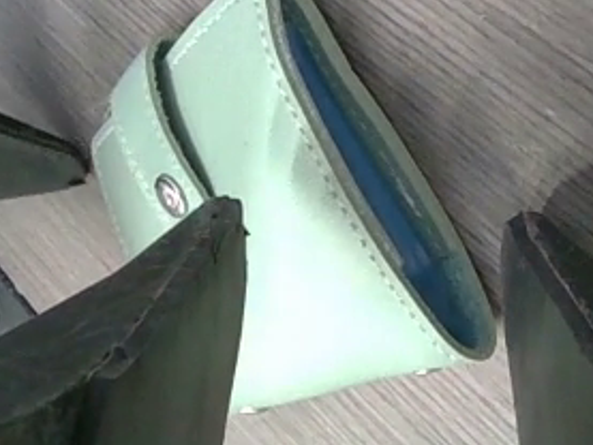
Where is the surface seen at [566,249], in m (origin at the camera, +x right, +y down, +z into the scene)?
(0.035, 0.003, 0.116)

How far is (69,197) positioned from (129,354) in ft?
0.715

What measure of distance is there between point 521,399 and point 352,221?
0.046m

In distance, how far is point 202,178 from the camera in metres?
0.190

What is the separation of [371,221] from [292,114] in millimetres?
23

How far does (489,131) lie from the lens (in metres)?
0.149

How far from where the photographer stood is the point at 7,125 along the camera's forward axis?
0.859 ft

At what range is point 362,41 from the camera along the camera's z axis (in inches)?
6.37

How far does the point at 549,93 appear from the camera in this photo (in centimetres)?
13.5

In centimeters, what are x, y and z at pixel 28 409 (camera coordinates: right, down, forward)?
(-1.8, 1.3, 6.8)

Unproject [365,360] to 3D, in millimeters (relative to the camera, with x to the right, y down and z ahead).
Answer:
(13, 25, 177)

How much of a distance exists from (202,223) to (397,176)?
1.70 inches

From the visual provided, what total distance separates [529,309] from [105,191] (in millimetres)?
142

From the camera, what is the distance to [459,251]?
0.532 ft

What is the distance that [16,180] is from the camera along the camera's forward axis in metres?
0.274

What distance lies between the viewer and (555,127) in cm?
13.7

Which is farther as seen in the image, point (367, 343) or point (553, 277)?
point (367, 343)

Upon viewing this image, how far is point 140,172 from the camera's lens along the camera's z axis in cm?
20.5

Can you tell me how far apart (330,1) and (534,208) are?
0.052 metres
